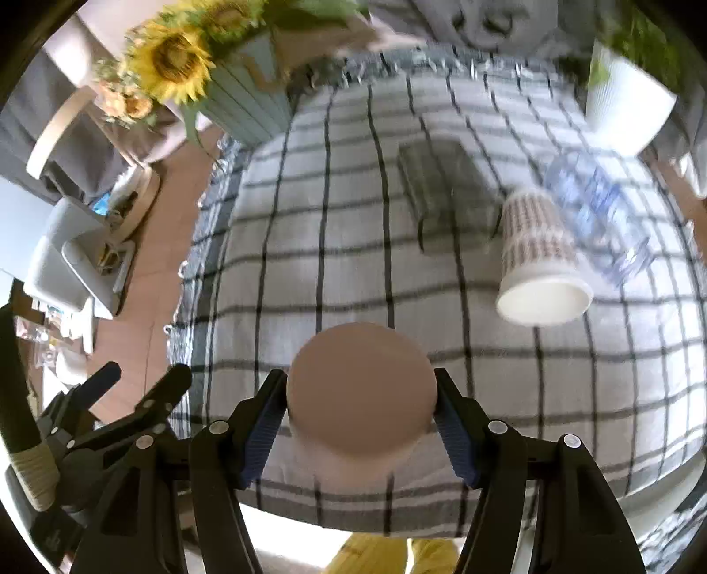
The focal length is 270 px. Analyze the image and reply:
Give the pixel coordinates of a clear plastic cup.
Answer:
[595, 213]

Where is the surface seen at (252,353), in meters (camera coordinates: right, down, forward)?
(-0.095, 0.045, 0.232)

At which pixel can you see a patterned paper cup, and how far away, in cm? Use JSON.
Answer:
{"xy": [537, 256], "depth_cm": 14.0}

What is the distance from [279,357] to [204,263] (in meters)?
0.155

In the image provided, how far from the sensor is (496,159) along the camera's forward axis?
0.238 m

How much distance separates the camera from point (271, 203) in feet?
0.922

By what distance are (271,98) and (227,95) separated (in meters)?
0.064

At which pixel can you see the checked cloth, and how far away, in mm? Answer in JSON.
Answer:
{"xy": [309, 247], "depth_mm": 250}

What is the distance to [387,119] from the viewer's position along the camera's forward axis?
0.290m

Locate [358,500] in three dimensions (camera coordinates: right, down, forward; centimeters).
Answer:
(0.2, 15.6, 17.4)

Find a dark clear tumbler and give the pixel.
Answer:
(450, 186)

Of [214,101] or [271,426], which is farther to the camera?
[214,101]

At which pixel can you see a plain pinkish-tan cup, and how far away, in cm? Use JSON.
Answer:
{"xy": [359, 392], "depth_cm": 9.0}

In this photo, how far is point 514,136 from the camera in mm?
243

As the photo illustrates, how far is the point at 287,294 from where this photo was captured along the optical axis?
0.791ft

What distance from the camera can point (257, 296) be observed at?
24.8 centimetres

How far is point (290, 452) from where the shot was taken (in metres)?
0.198

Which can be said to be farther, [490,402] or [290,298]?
[290,298]

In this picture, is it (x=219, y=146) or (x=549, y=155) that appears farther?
(x=219, y=146)

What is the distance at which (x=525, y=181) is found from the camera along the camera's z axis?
0.222 metres

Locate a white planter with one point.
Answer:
[627,111]

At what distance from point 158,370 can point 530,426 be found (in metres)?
0.386

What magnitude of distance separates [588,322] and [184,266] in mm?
440
